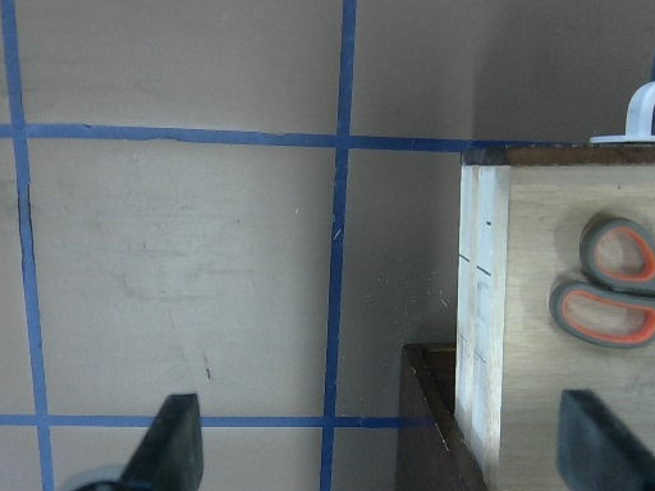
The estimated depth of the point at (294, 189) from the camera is 46.0cm.
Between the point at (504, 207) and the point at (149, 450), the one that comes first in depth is the point at (149, 450).
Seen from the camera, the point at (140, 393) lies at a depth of 49.2cm.
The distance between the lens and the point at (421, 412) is 41.7cm.
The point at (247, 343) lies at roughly 48.7cm from the camera.
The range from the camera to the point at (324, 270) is 47.6cm.
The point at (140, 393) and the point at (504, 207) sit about 33.9cm from each other.
